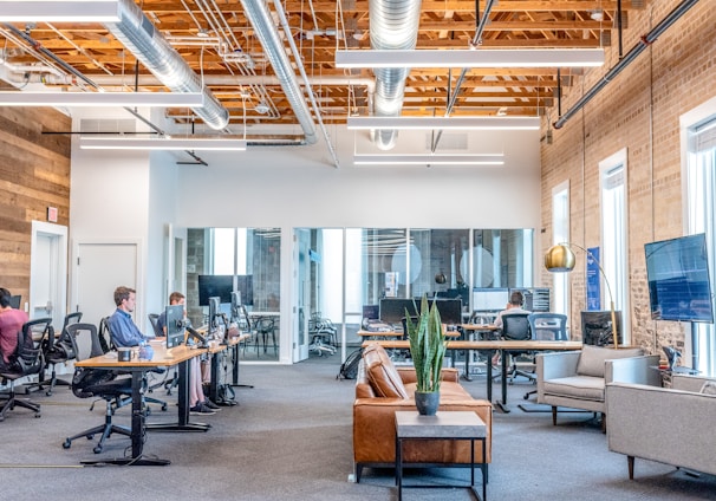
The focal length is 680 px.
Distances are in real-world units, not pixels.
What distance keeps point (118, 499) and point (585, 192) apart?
725 centimetres

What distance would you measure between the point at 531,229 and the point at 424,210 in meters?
1.88

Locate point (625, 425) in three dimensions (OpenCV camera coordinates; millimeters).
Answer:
(1863, 1221, 4730)

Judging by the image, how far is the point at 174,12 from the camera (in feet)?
24.1

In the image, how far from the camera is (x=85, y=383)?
5527 millimetres

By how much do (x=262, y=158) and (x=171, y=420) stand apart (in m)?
6.19

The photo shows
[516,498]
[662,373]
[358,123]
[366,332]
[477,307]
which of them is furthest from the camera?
[477,307]

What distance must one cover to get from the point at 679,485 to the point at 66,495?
4005 millimetres

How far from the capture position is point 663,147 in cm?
674

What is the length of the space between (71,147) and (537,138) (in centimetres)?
770

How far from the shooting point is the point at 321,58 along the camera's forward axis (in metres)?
8.75

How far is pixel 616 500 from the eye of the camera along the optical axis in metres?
4.23

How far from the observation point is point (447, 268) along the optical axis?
11.9 meters

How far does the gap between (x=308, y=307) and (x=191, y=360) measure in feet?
19.3

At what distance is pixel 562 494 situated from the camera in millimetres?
4340

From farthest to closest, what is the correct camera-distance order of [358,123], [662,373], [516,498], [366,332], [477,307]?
[477,307] → [366,332] → [358,123] → [662,373] → [516,498]

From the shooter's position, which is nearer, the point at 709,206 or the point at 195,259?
the point at 709,206

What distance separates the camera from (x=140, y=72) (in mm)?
9633

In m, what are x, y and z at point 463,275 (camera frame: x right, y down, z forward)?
(1.84, 0.44, 11.85)

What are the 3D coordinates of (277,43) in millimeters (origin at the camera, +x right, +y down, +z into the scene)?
(-730, -1870, 6129)

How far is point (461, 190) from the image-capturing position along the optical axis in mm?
11836

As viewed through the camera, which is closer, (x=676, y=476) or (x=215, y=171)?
(x=676, y=476)

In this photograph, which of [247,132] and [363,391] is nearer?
[363,391]
